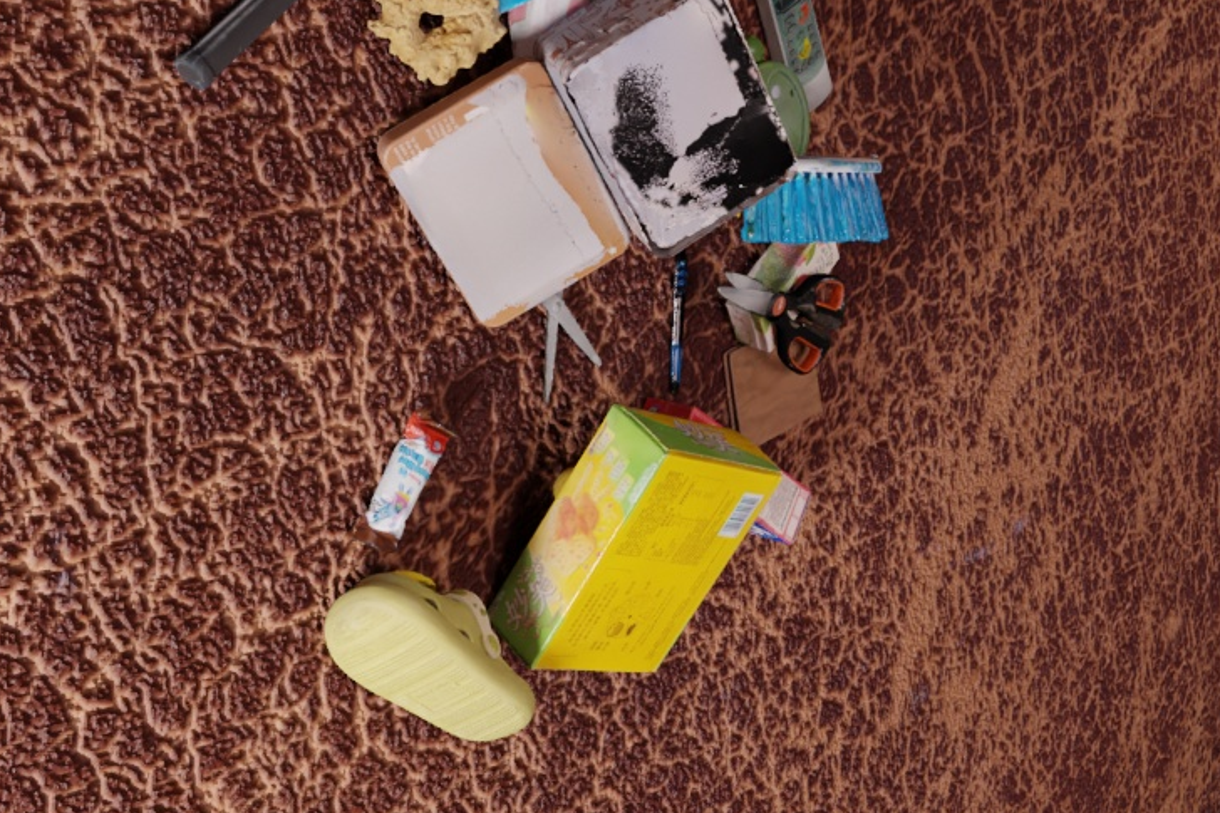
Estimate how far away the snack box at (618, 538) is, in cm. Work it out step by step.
Edges: (707, 424), (541, 668)
Real size ≈ 23.3 cm
Apparent size = √((707 − 541)² + (668 − 424)²) = 295 px
Focal length ≈ 1540 px
Depth = focal length × real size ÷ apparent size = 1540 × 23.3 ÷ 295 = 121.6 cm
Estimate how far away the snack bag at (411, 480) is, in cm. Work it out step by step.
Edges: (435, 423), (377, 546)
Real size ≈ 9.8 cm
Apparent size = √((435 − 377)² + (546 − 423)²) = 136 px
Depth = focal length × real size ÷ apparent size = 1540 × 9.8 ÷ 136 = 111.0 cm
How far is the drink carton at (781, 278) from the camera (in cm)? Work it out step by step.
Edges: (832, 243), (755, 349)
Real size ≈ 11.7 cm
Apparent size = √((832 − 755)² + (349 − 243)²) = 131 px
Depth = focal length × real size ÷ apparent size = 1540 × 11.7 ÷ 131 = 137.5 cm
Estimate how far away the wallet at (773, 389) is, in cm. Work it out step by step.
Edges: (755, 348), (755, 444)
Real size ≈ 8.8 cm
Apparent size = 444 − 348 = 96 px
Depth = focal length × real size ÷ apparent size = 1540 × 8.8 ÷ 96 = 141.2 cm
